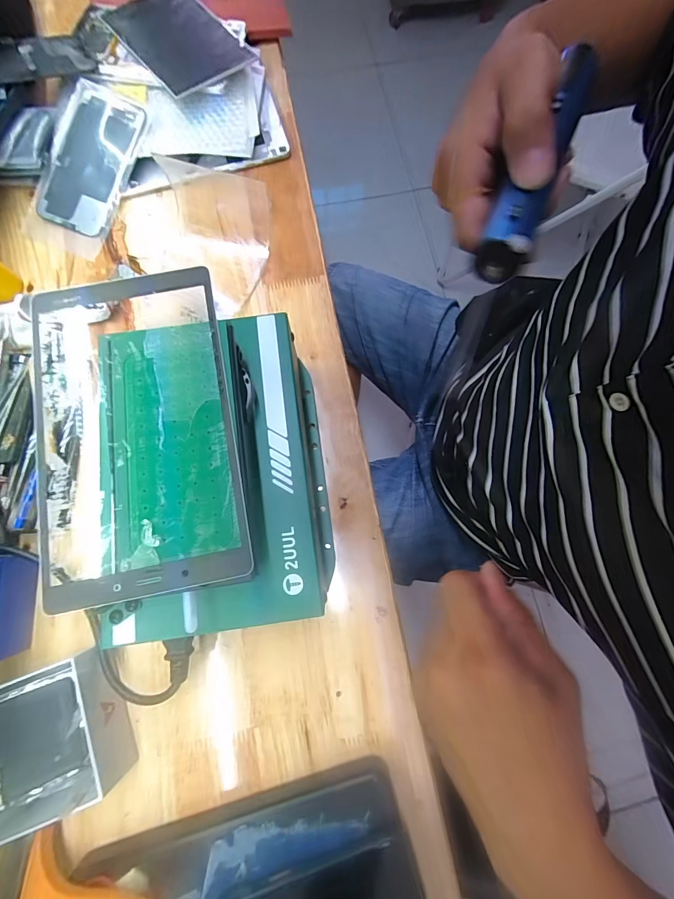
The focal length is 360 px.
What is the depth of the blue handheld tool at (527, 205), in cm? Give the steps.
Edge pixels: (582, 44), (491, 283)
Physical size parallel to the image plane: about 14.9 cm
Size in pixels = sqrt((582 - 491)^2 + (283 - 44)^2) = 256 px
Depth = focal length * physical size / size in pixels = 360 * 14.9 / 256 = 21.0 cm
